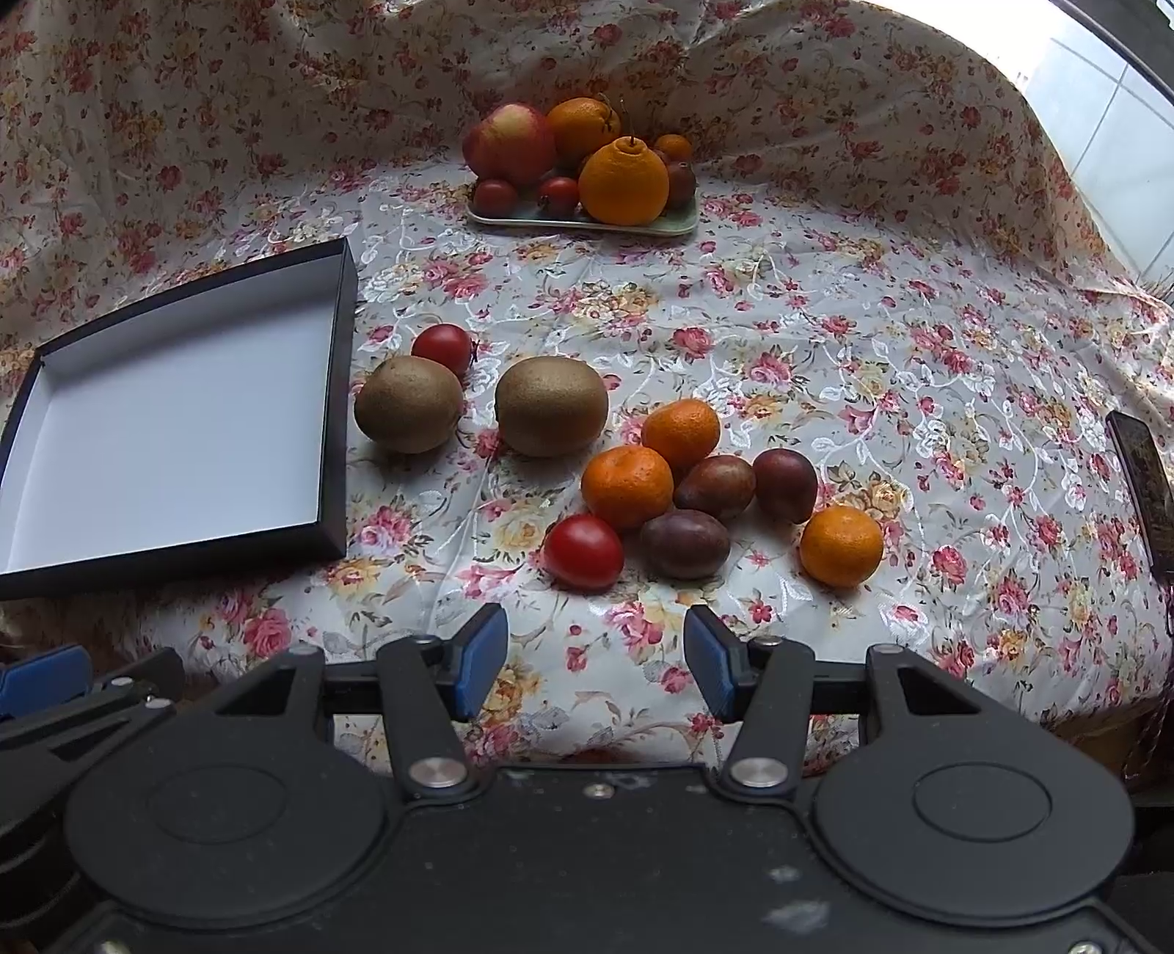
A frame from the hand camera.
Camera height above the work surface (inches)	9.6
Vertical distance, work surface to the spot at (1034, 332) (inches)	0.0
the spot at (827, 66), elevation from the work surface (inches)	5.1
